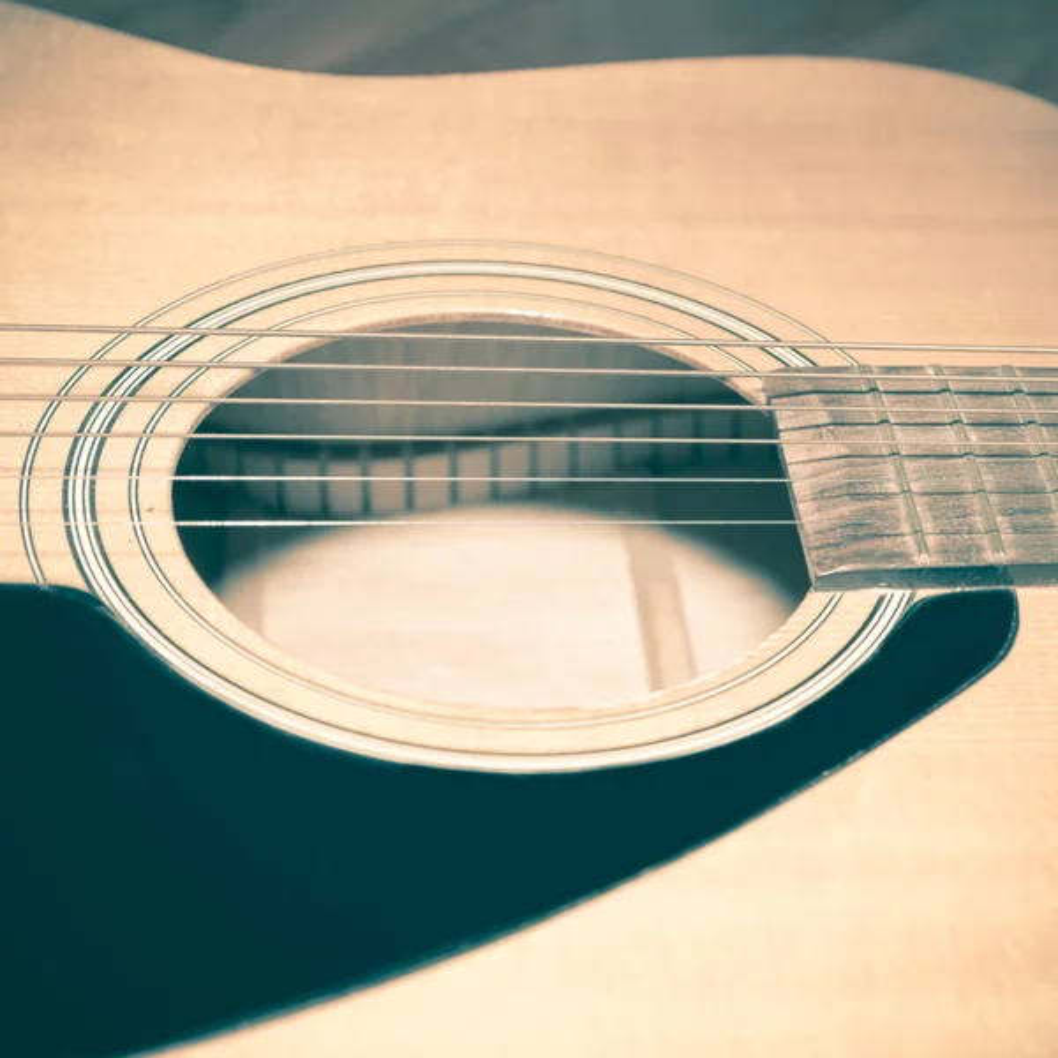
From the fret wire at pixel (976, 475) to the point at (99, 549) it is 17 centimeters.
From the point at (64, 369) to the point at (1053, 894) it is 21 centimeters.
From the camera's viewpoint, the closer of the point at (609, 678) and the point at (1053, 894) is the point at (1053, 894).
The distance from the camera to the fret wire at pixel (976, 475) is 37 centimeters.
